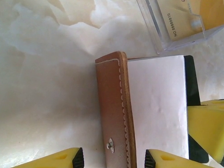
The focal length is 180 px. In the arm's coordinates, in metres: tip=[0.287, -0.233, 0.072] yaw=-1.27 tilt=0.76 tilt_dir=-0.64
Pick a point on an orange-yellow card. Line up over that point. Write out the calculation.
Orange-yellow card: pixel (187, 4)
Where the gripper would land: (69, 133)
Error right in the image ≈ 0.106 m
Error up in the image ≈ 0.118 m
Image right, in the arm's axes = (cos(yaw), sin(yaw)) = (cos(-1.27), sin(-1.27)) = (0.296, -0.955)
Image up, in the arm's axes = (-sin(yaw), cos(yaw)) = (0.955, 0.296)
Move = error right × image right + error up × image up = 0.106 × (0.296, -0.955) + 0.118 × (0.955, 0.296) = (0.144, -0.066) m
Goal = tip + move = (0.287, -0.233) + (0.144, -0.066) = (0.431, -0.299) m
Length of the move = √(0.144² + (-0.066)²) = 0.158 m
Lined up already (within 0.02 m)? 0.158 ≥ 0.02, so no
